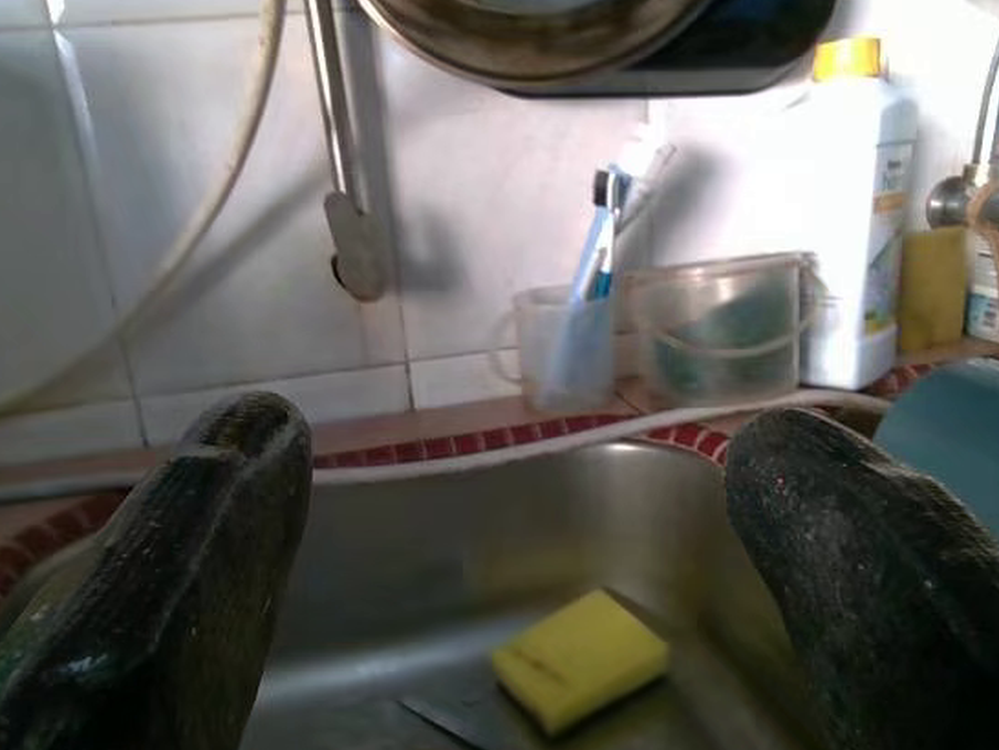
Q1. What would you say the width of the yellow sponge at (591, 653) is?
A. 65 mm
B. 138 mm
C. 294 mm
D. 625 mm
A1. A

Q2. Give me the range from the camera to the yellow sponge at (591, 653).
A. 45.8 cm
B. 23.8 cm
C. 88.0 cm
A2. A

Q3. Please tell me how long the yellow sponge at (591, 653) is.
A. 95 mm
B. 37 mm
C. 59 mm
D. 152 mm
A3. A

